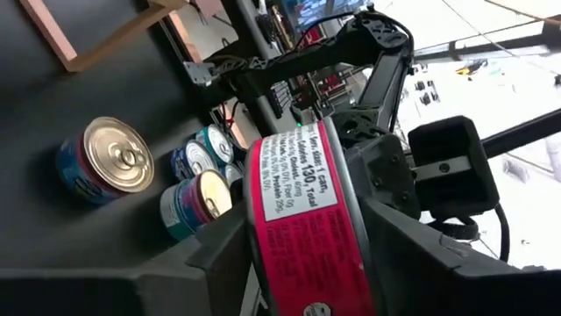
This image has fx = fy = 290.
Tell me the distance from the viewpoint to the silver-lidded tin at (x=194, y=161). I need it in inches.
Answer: Roughly 17.9 inches.
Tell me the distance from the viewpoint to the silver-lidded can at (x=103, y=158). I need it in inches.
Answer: Roughly 11.0 inches.
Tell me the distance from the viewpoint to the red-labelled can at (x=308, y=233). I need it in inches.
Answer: Roughly 3.3 inches.
